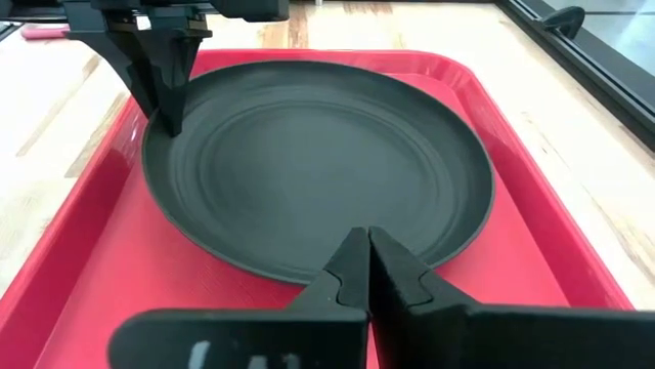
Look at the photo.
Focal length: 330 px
Prompt: The spot at pixel (107, 152) vs the spot at pixel (274, 262), which is nearer the lens?
Response: The spot at pixel (274, 262)

Prompt: What's the camera's distance to the spot at pixel (529, 288) (cm)?
Response: ~21.1 centimetres

Prompt: Range to the spot at pixel (481, 241) (cm)?
Response: ~23.4 centimetres

Prompt: Checking: how far is the spot at pixel (159, 76) from the spot at pixel (170, 183) (cm)?
Response: ~7.2 centimetres

Prompt: What's the z-distance of the spot at pixel (159, 76) from the camera (cm)?
Response: ~21.8 centimetres

Prompt: What distance is the spot at pixel (165, 224) from the camera at (cm)?
Response: ~23.8 centimetres

Prompt: What's the camera's distance to the spot at pixel (170, 183) (cm)?
Response: ~21.4 centimetres

